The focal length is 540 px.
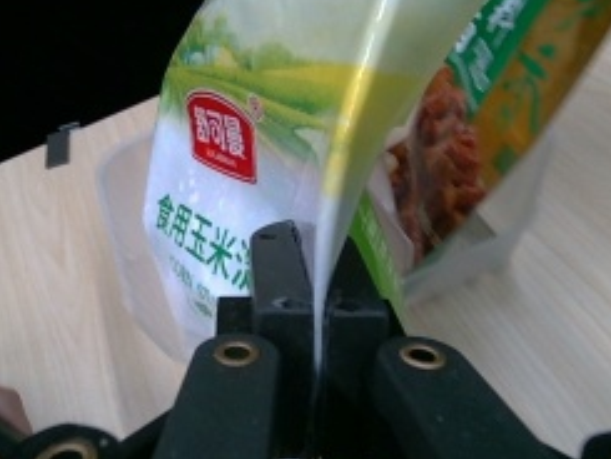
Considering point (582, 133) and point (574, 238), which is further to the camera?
point (582, 133)

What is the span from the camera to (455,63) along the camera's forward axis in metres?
0.321

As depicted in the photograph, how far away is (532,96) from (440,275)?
0.377ft

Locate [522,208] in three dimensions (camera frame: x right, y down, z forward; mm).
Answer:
(135, -13, 358)

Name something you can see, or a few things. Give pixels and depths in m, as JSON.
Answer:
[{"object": "bin", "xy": [123, 180], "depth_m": 0.330}]

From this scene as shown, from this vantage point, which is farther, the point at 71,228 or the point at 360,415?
the point at 71,228

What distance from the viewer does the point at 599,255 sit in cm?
35.3

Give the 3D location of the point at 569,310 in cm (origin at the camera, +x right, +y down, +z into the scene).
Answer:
(15.2, 4.7, 33.3)

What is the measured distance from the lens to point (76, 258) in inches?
15.63

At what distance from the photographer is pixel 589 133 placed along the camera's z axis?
413 mm

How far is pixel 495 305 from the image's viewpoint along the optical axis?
340mm

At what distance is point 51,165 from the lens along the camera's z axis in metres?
0.460

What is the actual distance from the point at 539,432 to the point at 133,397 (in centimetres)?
22.9

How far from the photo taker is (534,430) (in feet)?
0.969

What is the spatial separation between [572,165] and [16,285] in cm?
41.1

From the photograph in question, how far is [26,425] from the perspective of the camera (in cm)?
22.5

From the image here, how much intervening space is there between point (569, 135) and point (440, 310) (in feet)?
0.573

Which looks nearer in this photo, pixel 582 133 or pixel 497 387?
pixel 497 387
